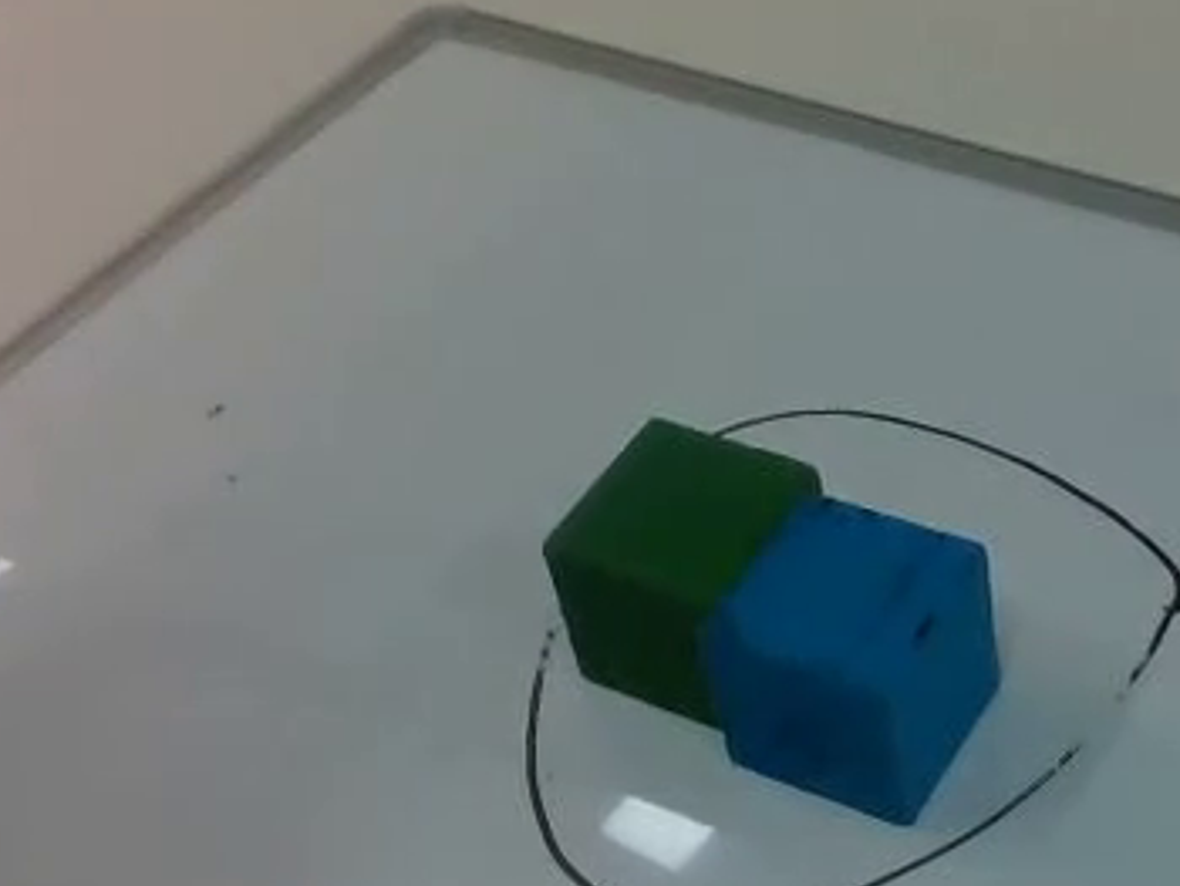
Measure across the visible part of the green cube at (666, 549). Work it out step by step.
Actual size ≈ 6.9 cm
Edge pixels: (604, 686), (717, 438)
Apparent size = √((717 - 604)² + (686 - 438)²) = 273 px
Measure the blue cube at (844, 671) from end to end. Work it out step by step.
Actual size ≈ 6.7 cm
Edge pixels: (802, 785), (902, 520)
Apparent size = √((902 - 802)² + (785 - 520)²) = 283 px
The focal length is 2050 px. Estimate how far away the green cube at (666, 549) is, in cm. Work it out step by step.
Depth = focal length · actual size / apparent size = 2050 · 6.9 / 273 = 51.8 cm
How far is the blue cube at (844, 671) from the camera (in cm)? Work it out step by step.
Depth = focal length · actual size / apparent size = 2050 · 6.7 / 283 = 48.5 cm
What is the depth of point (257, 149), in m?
0.700
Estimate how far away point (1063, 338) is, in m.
0.597
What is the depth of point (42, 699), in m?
0.539
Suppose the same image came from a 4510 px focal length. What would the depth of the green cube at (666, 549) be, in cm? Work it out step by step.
Depth = focal length · actual size / apparent size = 4510 · 6.9 / 273 = 114.0 cm
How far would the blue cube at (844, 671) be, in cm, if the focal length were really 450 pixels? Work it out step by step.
Depth = focal length · actual size / apparent size = 450 · 6.7 / 283 = 10.7 cm
